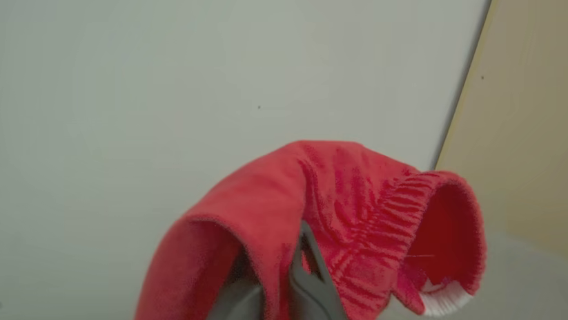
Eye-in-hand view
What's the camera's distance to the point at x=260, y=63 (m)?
0.560 meters or so.

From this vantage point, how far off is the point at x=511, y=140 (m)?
Somewhere near 0.849 meters.

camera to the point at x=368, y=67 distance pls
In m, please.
0.727 meters or so.

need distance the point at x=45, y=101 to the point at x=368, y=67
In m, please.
Estimated: 0.570 meters.

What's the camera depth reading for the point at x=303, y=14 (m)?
The camera is 0.589 meters from the point at x=303, y=14.

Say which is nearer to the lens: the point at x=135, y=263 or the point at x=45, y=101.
Pretty sure it's the point at x=45, y=101.

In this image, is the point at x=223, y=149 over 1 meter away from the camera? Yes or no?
no

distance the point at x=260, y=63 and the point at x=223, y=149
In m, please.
I get 0.147 meters.

